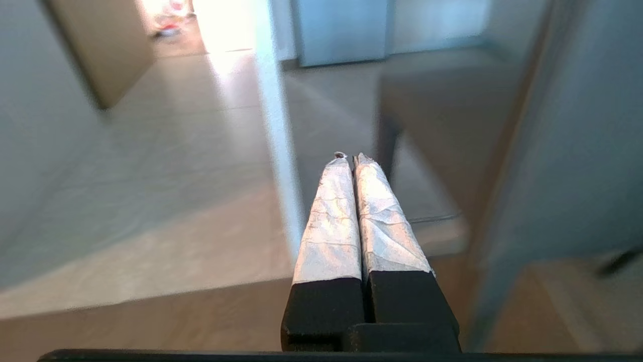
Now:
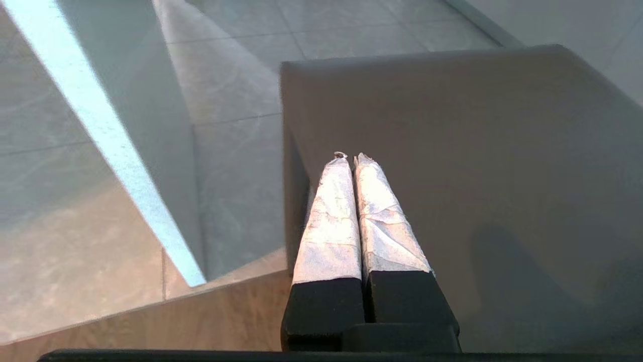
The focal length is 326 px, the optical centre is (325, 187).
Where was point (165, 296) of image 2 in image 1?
[273, 277]
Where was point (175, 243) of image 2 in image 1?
[293, 220]
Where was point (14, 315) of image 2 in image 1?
[169, 278]
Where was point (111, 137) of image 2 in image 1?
[276, 121]
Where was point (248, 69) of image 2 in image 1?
[340, 119]
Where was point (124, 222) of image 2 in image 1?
[244, 223]
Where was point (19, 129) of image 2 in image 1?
[174, 160]
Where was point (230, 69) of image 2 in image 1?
[325, 119]
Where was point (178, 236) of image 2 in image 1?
[296, 213]
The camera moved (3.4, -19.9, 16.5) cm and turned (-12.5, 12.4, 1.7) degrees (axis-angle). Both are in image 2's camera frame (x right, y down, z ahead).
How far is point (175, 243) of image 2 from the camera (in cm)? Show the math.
In image 1: (293, 220)
Lens distortion: small
Corrected for the turn = (293, 220) rotated by (12.5, -12.4, -1.7) degrees = (219, 150)
Shift in y = 150 - 243 = -93 px
Pixels from centre = 150 - 187 = -37 px
Depth = (focal length * move down - pixels from centre * move ahead) / shift = (326 * (-19.9) - (-37) * 16.5) / (-93) = (-6487.4 - (-610.5)) / (-93) = -5876.9 / (-93) = 63.2 cm
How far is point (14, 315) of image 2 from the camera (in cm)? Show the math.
In image 1: (169, 278)
Lens distortion: too large to triangulate
Depth ≈ 71.5 cm
